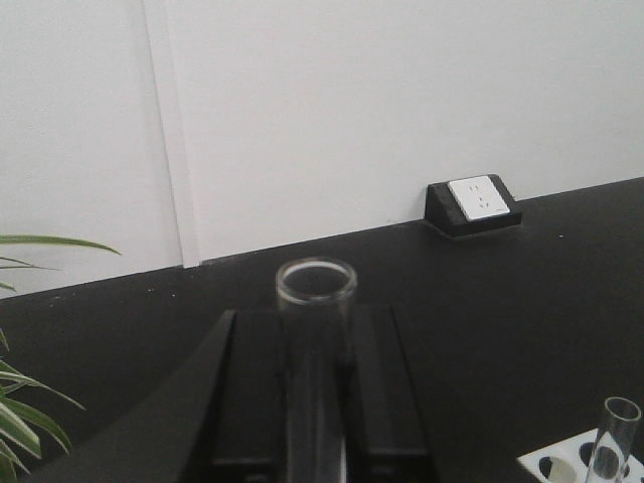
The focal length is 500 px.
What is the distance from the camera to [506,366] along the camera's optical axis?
0.57 meters

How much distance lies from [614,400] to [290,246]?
597 millimetres

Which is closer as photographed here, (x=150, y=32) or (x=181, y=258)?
(x=150, y=32)

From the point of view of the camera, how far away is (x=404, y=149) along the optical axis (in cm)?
86.1

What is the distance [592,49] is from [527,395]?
69.8cm

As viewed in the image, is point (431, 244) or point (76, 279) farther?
point (431, 244)

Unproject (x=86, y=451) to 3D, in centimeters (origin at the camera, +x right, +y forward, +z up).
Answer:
(-3.0, 6.7, -3.1)

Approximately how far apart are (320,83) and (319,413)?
70.6 centimetres

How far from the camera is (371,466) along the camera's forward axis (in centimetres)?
7.4

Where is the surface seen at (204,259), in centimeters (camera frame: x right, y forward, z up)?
(-17.2, 80.2, -6.2)

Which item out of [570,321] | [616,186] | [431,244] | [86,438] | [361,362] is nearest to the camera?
[361,362]

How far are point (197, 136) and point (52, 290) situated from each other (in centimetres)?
30.8

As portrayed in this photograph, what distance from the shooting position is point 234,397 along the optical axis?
0.09 meters

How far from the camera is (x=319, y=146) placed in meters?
0.80

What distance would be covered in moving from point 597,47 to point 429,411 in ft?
3.43

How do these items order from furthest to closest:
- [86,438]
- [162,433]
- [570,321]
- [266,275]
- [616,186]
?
[616,186] > [266,275] > [570,321] > [86,438] > [162,433]

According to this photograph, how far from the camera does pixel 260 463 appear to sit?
0.242ft

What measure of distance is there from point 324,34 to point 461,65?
255 mm

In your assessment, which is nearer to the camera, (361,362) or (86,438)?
(361,362)

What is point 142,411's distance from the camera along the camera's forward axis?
7.8 centimetres

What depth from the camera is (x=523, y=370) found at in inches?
22.16

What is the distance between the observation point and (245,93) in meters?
0.72

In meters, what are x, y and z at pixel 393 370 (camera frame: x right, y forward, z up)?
(0.015, 0.090, -0.027)
